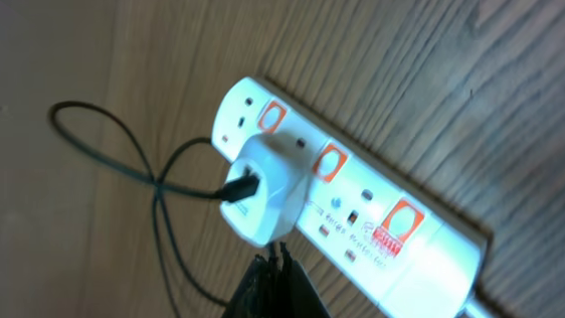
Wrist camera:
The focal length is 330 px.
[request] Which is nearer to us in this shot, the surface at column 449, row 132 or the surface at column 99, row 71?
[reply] The surface at column 449, row 132
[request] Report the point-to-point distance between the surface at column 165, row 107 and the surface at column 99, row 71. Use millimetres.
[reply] 153 mm
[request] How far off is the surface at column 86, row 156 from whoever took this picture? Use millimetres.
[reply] 499 mm
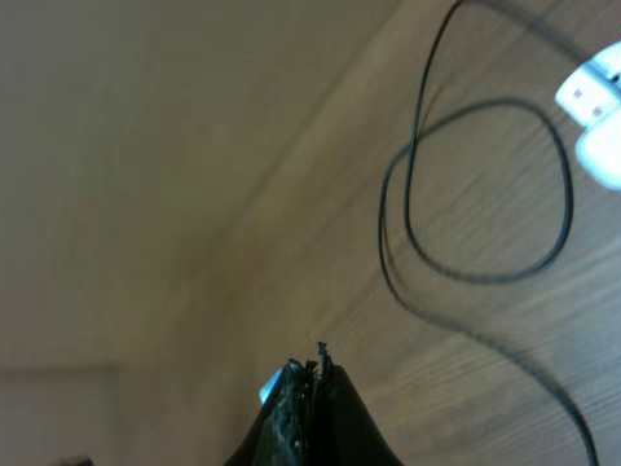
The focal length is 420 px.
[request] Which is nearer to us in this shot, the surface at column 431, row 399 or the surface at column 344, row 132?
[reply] The surface at column 431, row 399
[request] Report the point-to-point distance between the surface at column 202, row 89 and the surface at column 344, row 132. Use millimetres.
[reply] 192 mm
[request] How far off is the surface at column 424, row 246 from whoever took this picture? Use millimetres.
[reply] 442 mm
